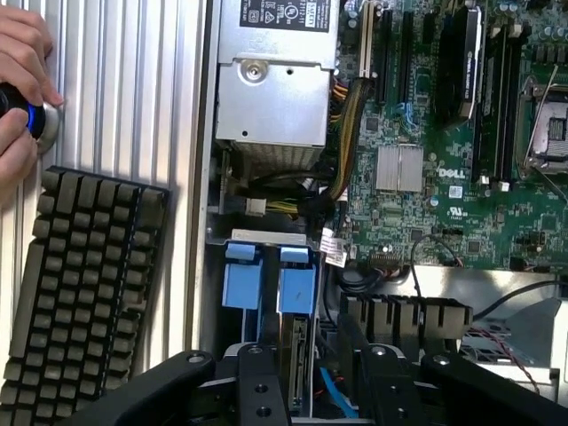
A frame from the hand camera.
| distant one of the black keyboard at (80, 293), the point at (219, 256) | the black keyboard at (80, 293) |
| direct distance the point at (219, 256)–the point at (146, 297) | 17.3 cm |
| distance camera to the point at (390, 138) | 34.4 cm |
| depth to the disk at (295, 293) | 20.9 cm |
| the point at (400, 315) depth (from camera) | 27.3 cm |
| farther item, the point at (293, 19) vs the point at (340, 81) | the point at (340, 81) |
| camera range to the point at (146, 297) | 35.0 cm |
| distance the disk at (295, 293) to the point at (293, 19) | 15.8 cm |
